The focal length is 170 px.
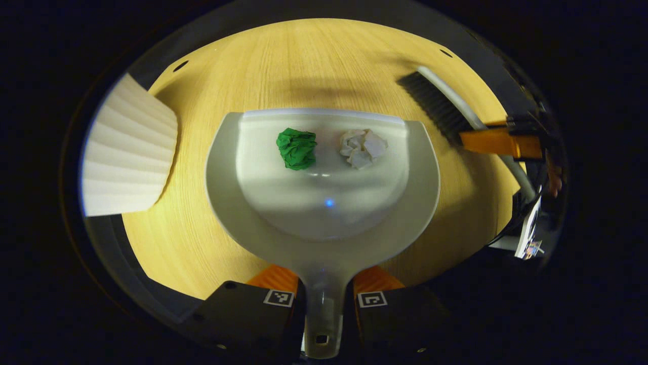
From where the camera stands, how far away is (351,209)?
0.471 ft

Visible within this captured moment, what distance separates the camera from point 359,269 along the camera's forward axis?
9.2 cm

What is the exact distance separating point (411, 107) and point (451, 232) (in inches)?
7.83

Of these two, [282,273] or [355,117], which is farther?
[355,117]

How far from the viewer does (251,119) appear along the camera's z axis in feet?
0.454

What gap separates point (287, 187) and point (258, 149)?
0.165 feet

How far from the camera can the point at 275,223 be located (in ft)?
0.452

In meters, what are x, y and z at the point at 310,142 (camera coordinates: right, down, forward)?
(-0.011, -0.039, 0.127)

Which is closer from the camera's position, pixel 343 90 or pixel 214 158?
pixel 214 158

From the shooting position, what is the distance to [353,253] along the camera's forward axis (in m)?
0.113

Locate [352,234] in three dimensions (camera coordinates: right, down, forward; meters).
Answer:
(0.026, 0.051, 0.140)

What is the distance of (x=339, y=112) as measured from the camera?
0.142 m

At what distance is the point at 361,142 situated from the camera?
5.45 inches

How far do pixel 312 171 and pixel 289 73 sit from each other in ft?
0.507

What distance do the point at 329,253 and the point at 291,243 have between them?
34 mm

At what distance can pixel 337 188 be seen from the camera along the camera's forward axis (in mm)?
145
